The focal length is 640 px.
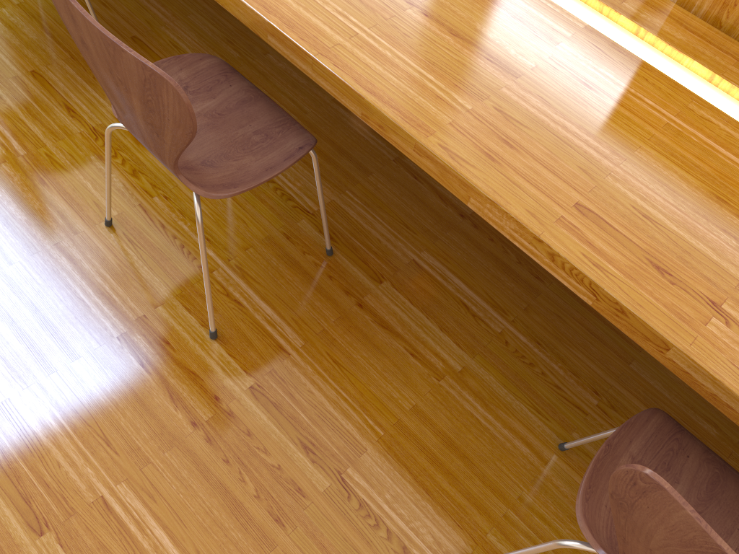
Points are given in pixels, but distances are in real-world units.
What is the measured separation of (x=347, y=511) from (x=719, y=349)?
29.7 inches

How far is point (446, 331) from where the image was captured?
154cm

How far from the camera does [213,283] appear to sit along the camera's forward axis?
152cm

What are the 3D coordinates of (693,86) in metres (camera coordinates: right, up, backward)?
(0.63, 0.37, -1.24)

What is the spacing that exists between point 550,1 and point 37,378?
4.30 ft

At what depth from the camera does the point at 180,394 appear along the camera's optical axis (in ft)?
4.46

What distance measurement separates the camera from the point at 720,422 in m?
1.51

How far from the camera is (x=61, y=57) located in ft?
6.13

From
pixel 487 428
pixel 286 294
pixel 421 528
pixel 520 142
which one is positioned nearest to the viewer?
pixel 520 142

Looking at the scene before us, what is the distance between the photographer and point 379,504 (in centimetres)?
129

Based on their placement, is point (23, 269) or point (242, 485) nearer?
point (242, 485)

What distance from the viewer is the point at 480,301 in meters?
1.60

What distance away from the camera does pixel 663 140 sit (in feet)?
3.64

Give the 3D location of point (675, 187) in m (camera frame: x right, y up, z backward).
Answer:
(0.50, 0.15, -1.05)

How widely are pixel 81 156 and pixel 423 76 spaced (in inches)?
40.1

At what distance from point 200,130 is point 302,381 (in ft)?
1.89

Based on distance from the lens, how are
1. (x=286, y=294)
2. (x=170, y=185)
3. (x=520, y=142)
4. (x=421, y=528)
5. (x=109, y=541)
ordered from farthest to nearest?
(x=170, y=185) → (x=286, y=294) → (x=421, y=528) → (x=109, y=541) → (x=520, y=142)

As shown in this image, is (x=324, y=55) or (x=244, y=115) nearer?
(x=324, y=55)

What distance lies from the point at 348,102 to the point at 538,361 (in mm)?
796

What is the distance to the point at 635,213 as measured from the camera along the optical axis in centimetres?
100

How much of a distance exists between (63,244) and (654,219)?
4.22 ft

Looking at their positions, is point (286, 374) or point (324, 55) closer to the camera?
point (324, 55)

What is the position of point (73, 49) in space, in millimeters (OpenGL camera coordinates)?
(-875, 674, -1895)
